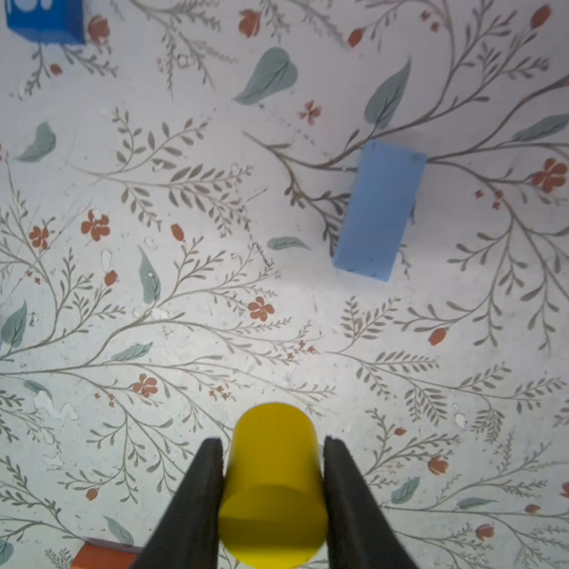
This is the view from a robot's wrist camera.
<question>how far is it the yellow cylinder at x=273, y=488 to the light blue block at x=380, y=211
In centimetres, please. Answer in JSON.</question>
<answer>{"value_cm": 12.3}</answer>
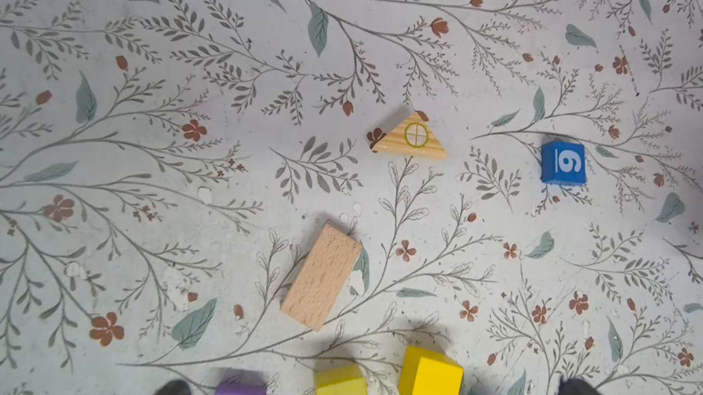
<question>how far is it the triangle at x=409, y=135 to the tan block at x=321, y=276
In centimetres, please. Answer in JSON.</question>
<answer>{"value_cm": 11.1}</answer>
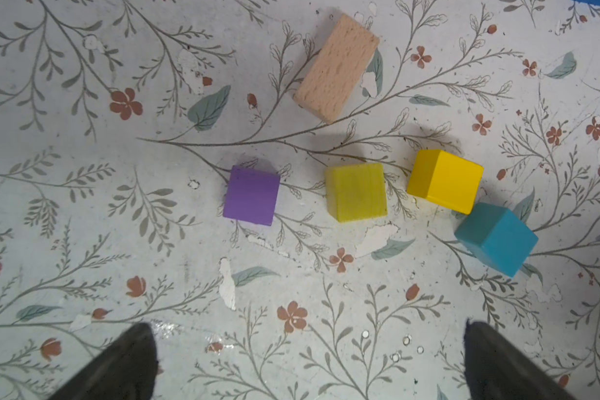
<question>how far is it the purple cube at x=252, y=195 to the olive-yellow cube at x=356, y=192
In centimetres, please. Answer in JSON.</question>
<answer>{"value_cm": 6.2}</answer>
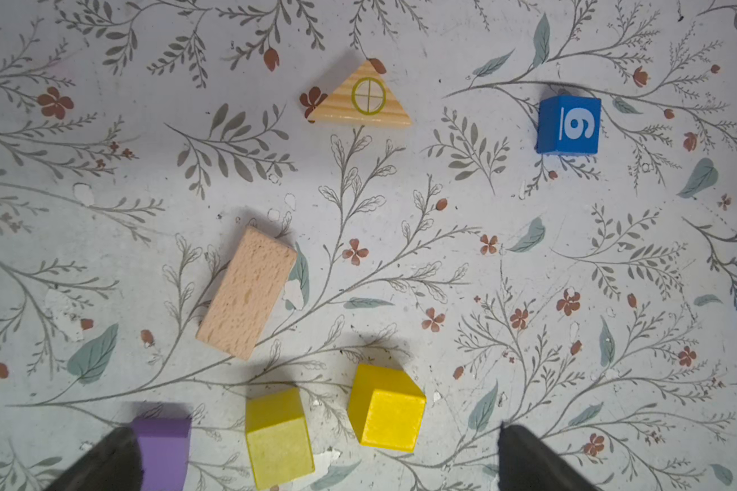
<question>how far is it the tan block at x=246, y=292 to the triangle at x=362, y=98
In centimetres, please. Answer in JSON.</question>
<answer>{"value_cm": 11.1}</answer>
